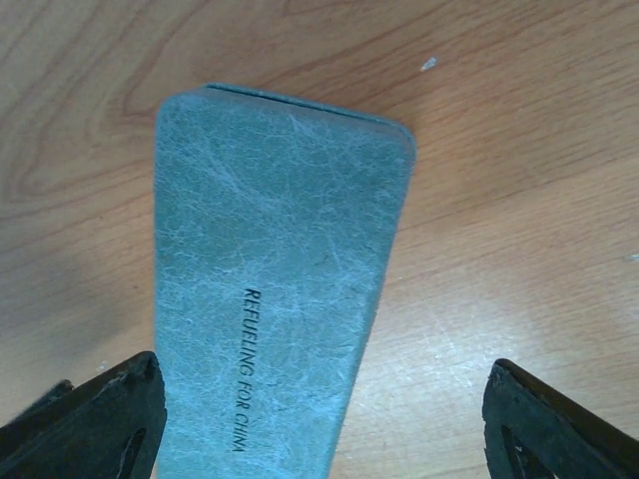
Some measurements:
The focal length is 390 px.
Q: Advance the TCP 0.01 m along its approach direction: would it remain short of the blue-grey oblong case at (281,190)?
A: Yes.
Q: Give me the in-plane correction for aiming the gripper at the blue-grey oblong case. Report lengths in meters.
A: 0.011 m left / 0.039 m up.
